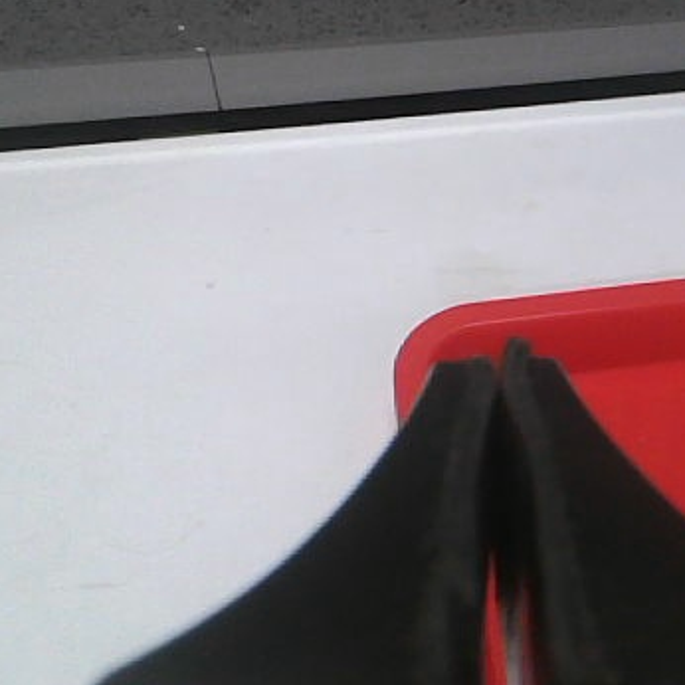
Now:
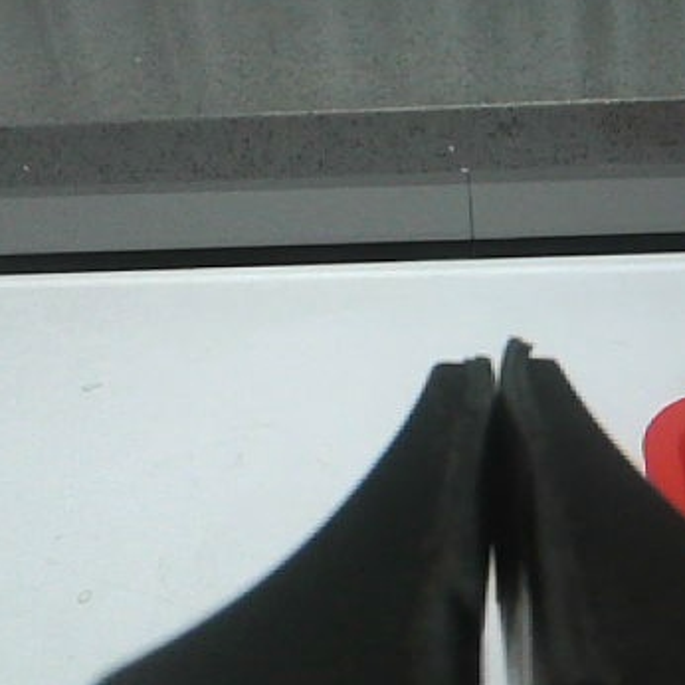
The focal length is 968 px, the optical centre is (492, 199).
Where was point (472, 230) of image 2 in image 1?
[218, 102]
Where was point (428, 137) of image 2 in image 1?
[154, 16]
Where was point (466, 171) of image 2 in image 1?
[202, 49]
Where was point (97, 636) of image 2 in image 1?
out of view
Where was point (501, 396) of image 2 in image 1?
on the gripper
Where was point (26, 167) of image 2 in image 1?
out of view
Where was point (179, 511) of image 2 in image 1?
out of view
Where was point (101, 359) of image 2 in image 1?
out of view
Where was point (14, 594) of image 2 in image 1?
out of view
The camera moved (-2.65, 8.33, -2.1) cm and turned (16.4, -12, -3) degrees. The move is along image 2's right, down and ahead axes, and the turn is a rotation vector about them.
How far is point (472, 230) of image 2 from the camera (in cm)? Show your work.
In image 1: (218, 102)
Lens distortion: small
Without the rotation = (218, 102) rotated by (-16.4, 12, 3) degrees = (425, 372)
Parallax in y = 372 - 230 = 142 px
Pixels from centre = 372 - 199 = 173 px
Depth = (focal length * move down - pixels from centre * move ahead) / parallax = (968 * 8.33 - 173 * (-2.1)) / 142 = (8063.44 - (-363.3)) / 142 = 8426.74 / 142 = 59.3 cm
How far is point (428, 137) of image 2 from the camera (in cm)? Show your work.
In image 1: (154, 16)
Lens distortion: small
Without the rotation = (154, 16) rotated by (-16.4, 12, 3) degrees = (375, 287)
Parallax in y = 287 - 137 = 150 px
Pixels from centre = 287 - 199 = 88 px
Depth = (focal length * move down - pixels from centre * move ahead) / parallax = (968 * 8.33 - 88 * (-2.1)) / 150 = (8063.44 - (-184.8)) / 150 = 8248.24 / 150 = 55.0 cm
